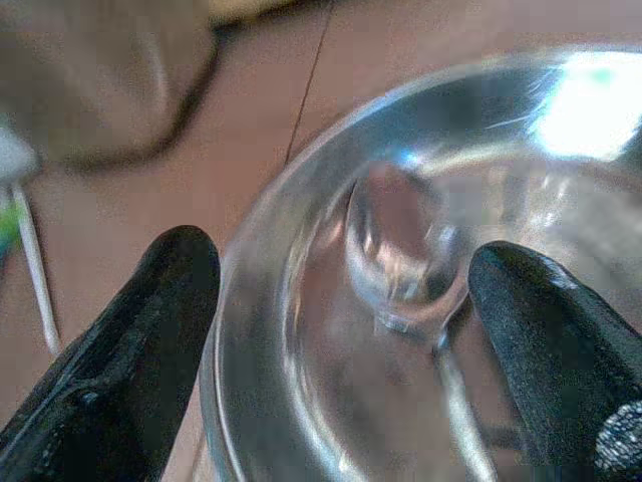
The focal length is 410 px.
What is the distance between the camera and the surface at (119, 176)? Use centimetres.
About 26.8 cm from the camera.
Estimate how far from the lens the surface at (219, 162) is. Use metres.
I'd say 0.236 m.
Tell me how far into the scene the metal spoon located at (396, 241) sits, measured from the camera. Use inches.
Around 5.9 in.
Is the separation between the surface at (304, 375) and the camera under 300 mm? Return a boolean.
True
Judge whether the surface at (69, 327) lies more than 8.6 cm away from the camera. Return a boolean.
True
